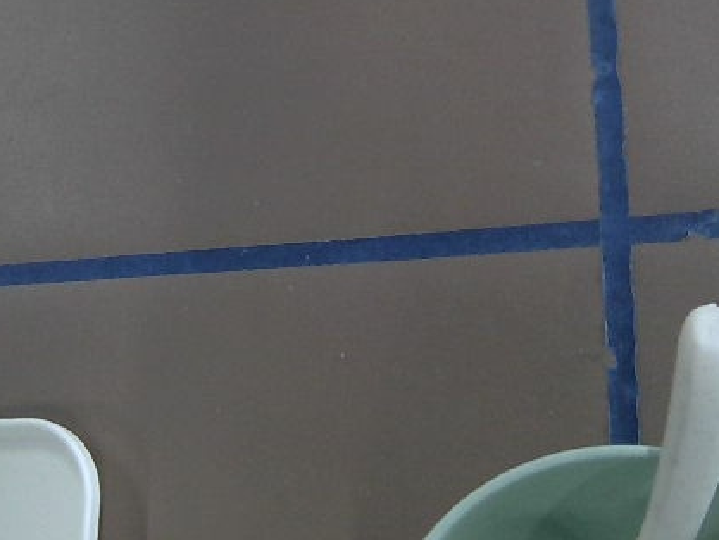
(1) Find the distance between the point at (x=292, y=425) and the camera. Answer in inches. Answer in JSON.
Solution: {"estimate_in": 11.6}
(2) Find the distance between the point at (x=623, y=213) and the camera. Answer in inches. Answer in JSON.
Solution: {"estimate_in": 10.9}
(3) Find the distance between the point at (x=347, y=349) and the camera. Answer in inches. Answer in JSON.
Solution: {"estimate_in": 11.7}
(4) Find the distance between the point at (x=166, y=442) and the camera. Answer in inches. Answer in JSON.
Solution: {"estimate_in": 12.2}
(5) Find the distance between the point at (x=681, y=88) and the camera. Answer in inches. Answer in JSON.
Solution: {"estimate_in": 11.1}
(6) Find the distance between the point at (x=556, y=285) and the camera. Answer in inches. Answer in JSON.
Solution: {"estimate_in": 10.9}
